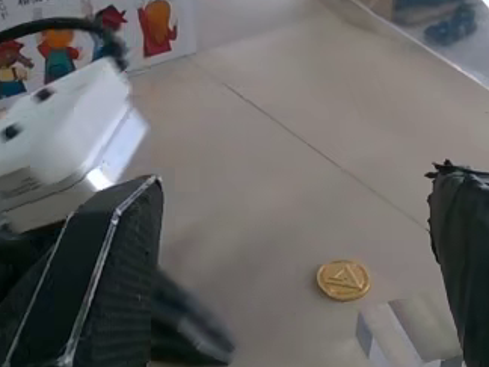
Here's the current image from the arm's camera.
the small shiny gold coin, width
~2.3 cm
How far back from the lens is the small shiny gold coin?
~25.9 cm
